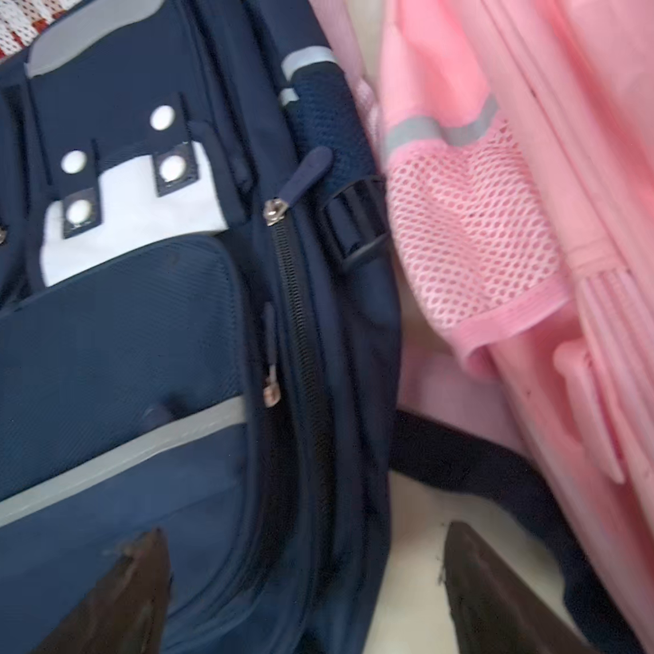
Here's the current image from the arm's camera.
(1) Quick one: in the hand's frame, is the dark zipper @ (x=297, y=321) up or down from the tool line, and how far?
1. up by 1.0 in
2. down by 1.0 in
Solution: 1
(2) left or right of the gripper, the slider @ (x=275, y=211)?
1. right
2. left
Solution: 2
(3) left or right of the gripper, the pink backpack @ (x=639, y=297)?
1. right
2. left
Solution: 1
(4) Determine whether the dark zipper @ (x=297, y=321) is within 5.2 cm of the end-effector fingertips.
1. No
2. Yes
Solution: 1
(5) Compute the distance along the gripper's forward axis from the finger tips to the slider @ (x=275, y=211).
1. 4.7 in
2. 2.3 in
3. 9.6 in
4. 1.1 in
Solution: 1
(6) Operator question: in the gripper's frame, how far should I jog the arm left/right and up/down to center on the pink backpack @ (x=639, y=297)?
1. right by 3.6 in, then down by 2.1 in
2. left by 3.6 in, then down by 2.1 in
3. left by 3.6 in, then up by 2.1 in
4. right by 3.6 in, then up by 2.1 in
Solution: 4
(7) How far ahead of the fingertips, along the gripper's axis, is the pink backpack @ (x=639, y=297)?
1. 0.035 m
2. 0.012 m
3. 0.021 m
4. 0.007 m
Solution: 1
